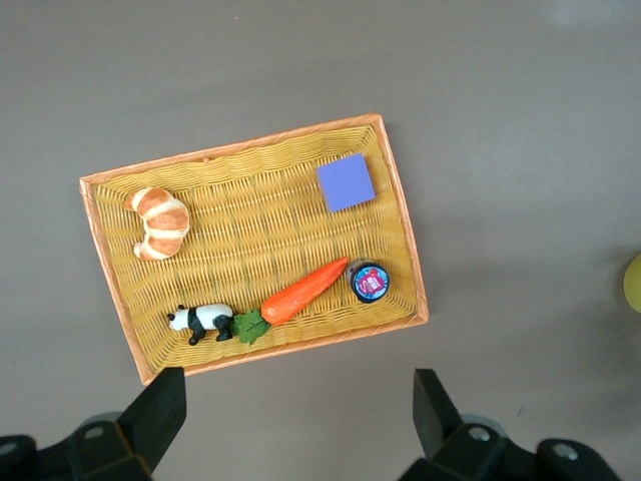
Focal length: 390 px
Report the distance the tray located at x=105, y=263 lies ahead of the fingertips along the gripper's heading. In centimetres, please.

It's 33.2cm.

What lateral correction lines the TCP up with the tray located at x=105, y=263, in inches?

It comes to 10.6in to the left.

